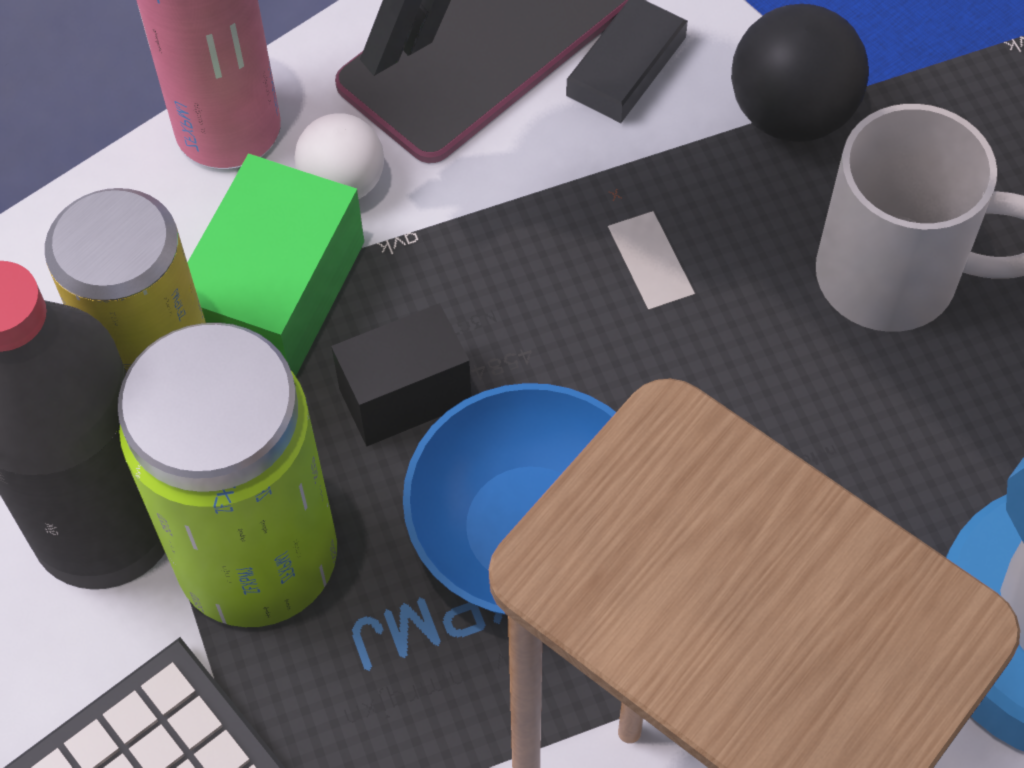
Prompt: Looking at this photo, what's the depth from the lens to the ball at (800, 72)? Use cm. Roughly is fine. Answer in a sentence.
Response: The ball at (800, 72) sits about 86 centimetres away.

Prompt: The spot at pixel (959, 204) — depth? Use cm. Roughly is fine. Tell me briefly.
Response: 85 centimetres or so.

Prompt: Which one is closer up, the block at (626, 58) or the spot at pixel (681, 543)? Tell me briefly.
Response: Looks like the spot at pixel (681, 543).

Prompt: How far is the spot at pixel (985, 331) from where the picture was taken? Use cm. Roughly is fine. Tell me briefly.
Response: 86 centimetres or so.

